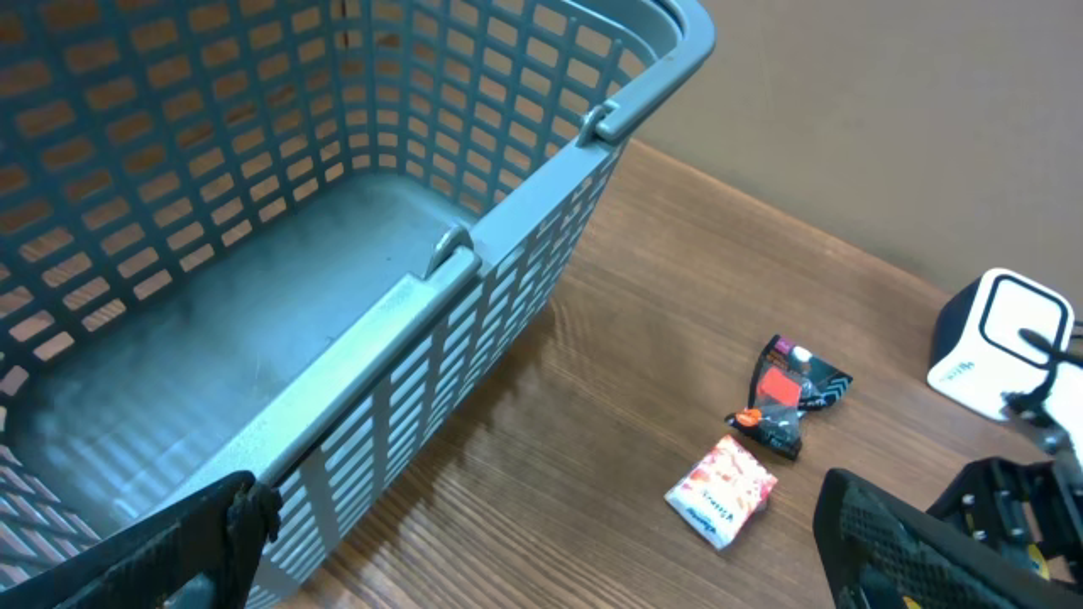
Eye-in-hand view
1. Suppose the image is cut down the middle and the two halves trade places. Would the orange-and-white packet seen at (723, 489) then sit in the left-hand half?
Yes
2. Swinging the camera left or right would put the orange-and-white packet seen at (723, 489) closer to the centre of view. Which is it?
Right
